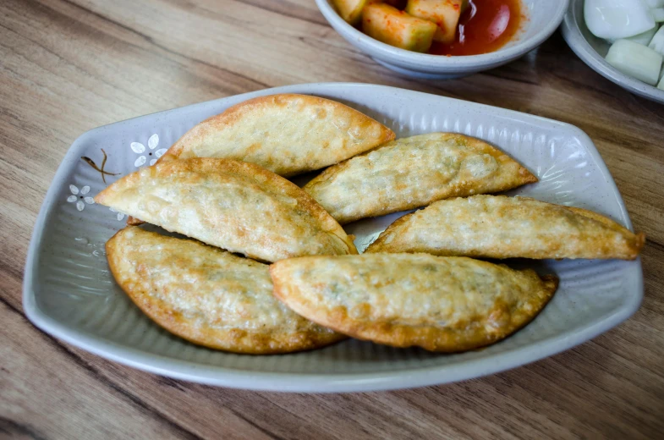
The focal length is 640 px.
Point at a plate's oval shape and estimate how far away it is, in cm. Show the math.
Position in the image: (348, 362)
Edge pixels: (27, 273), (628, 227)
Apparent size = sqrt((628 - 27)**2 + (273 - 227)**2) = 603 px
True size ~ 25.1 cm
Depth = focal length * true size / apparent size = 640 * 25.1 / 603 = 26.6 cm
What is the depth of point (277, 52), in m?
0.382
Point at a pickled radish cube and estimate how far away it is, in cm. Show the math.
Position in the image: (397, 28)
Edge pixels: (362, 15), (432, 40)
Apparent size = sqrt((432 - 362)**2 + (40 - 15)**2) = 74 px
True size ~ 4.0 cm
Depth = focal length * true size / apparent size = 640 * 4.0 / 74 = 34.6 cm
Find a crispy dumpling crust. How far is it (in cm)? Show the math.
Position in the image: (412, 297)
Edge pixels: (275, 287), (544, 305)
Apparent size = sqrt((544 - 275)**2 + (305 - 287)**2) = 270 px
True size ~ 10.3 cm
Depth = focal length * true size / apparent size = 640 * 10.3 / 270 = 24.4 cm
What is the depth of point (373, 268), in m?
0.250
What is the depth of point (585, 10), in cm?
37.2
